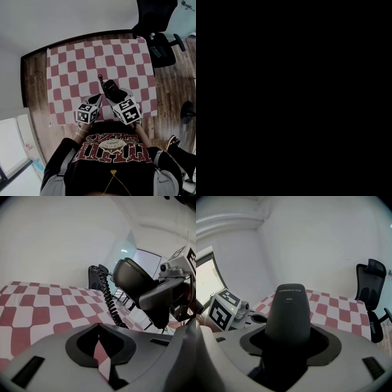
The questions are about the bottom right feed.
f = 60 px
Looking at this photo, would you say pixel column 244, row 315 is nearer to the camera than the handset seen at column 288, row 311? no
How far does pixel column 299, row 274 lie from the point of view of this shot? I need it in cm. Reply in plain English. Pixel column 299, row 274 is at a depth of 106.7cm.
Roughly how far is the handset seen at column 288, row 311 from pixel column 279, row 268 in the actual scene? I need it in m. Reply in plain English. Pixel column 279, row 268 lies at a distance from the handset seen at column 288, row 311 of about 1.289m.
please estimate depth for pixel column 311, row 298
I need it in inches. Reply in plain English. Seen from the camera, pixel column 311, row 298 lies at a depth of 16.6in.
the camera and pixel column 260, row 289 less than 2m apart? yes
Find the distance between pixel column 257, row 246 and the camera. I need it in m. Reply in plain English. The estimated depth of pixel column 257, row 246 from the camera is 0.985m.
